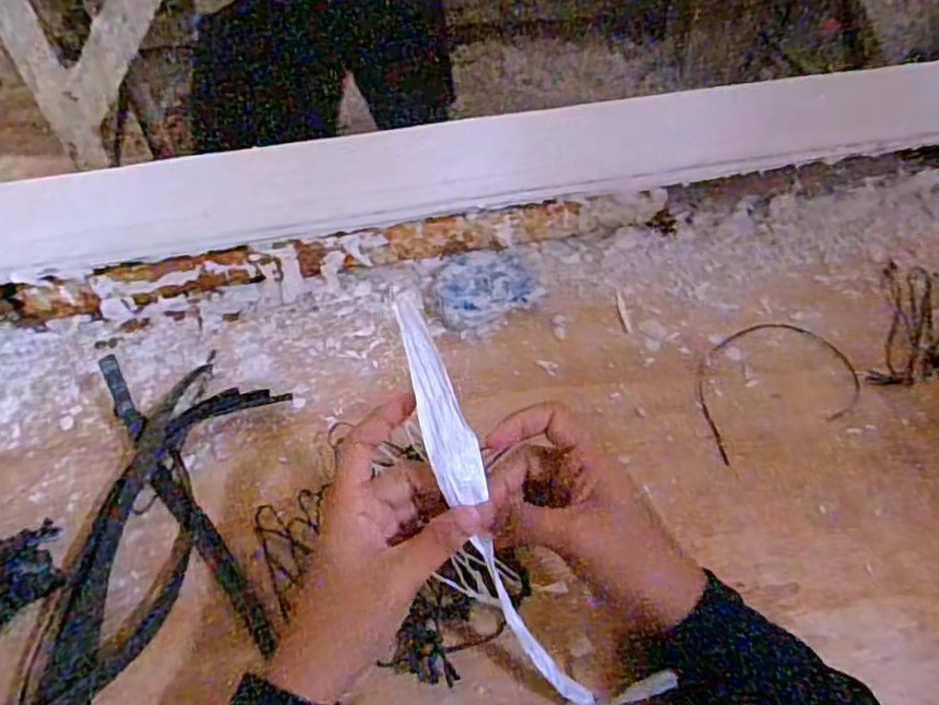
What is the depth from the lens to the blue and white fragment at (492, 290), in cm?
57.3
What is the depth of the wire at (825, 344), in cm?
53.1
